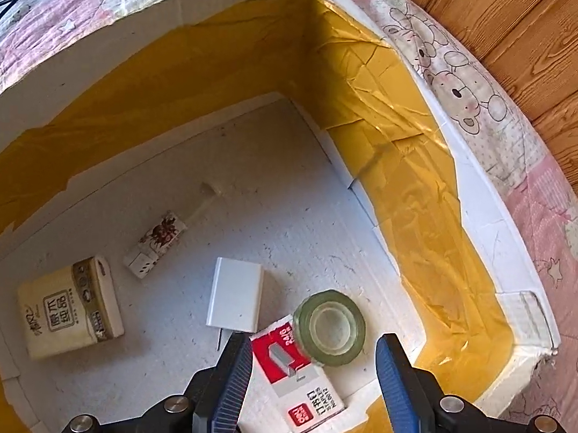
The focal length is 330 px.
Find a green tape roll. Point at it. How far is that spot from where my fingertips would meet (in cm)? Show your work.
Where the fingertips would meet: pixel (315, 347), depth ≈ 12.9 cm
Green tape roll: pixel (329, 327), depth ≈ 20.0 cm
Forward = object depth - fingertip depth = 20.0 - 12.9 = 7.1 cm
Right of the fingertips ≈ 0.9 cm
Down from the fingertips ≈ 0.7 cm
Distance = sqrt(forward^2 + right^2 + down^2) = sqrt(7.1^2 + 0.9^2 + 0.7^2) = 7.2 cm
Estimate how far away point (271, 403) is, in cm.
20.2
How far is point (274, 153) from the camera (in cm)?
22.7
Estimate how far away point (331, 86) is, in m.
0.176
